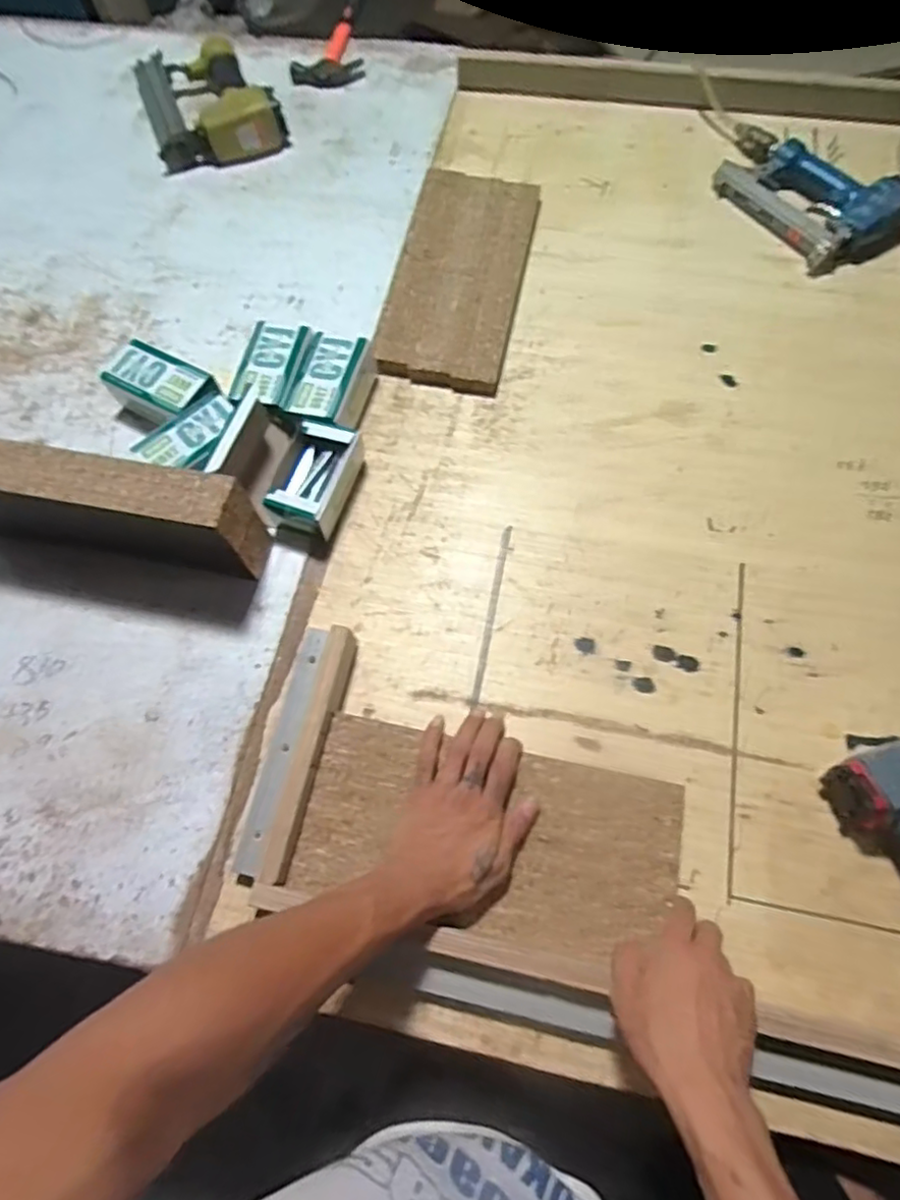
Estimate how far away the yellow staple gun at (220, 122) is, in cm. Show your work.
Edge pixels: (207, 38), (246, 163)
Physical span ≈ 18.1 cm
Span in pixels = √((246 - 207)² + (163 - 38)²) = 131 px
Focal length ≈ 660 px
Depth = focal length · physical span / span in pixels = 660 · 18.1 / 131 = 91.2 cm
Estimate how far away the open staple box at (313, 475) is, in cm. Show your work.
Edge pixels: (339, 427), (293, 532)
Physical span ≈ 11.8 cm
Span in pixels = √((339 - 293)² + (532 - 427)²) = 115 px
Depth = focal length · physical span / span in pixels = 660 · 11.8 / 115 = 67.7 cm
